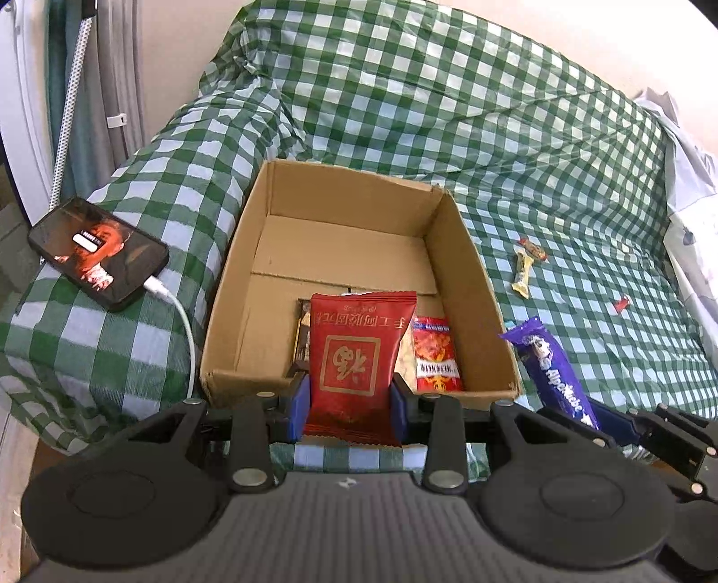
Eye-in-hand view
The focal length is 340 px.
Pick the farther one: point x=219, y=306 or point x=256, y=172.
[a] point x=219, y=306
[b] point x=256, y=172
[b]
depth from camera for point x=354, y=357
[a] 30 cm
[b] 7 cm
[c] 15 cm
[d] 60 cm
[c]
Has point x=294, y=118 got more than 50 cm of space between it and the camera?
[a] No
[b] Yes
[b]
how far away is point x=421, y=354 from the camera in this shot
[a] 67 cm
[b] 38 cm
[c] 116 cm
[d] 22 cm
[b]
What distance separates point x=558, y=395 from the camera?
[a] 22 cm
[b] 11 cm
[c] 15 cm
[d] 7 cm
[c]
